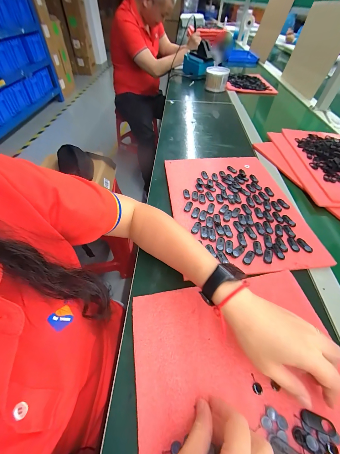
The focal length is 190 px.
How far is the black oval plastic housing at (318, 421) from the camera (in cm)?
20.5
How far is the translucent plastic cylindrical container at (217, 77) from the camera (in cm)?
94.9
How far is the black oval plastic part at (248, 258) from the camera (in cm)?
33.3
